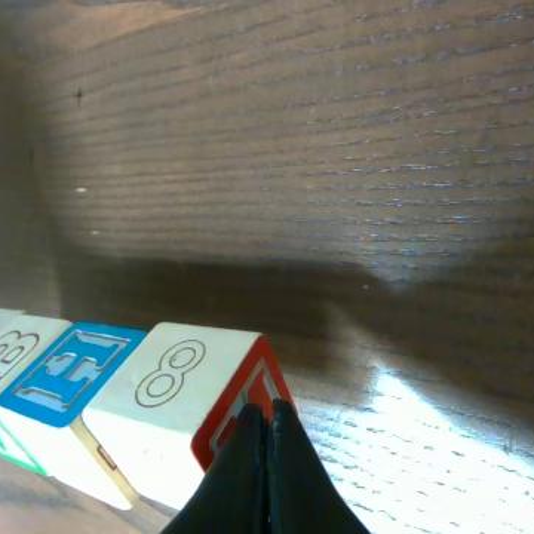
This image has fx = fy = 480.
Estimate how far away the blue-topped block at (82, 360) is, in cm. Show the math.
Actual span ≈ 2.8 cm
Endpoints: (28, 415), (117, 326)
Span in pixels = √((117 − 28)² + (415 − 326)²) = 126 px
Distance from the camera = focal length × actual span ÷ span in pixels = 480 × 2.8 ÷ 126 = 10.7 cm
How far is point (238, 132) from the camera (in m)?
0.136
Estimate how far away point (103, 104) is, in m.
0.170
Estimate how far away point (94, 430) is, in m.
0.101
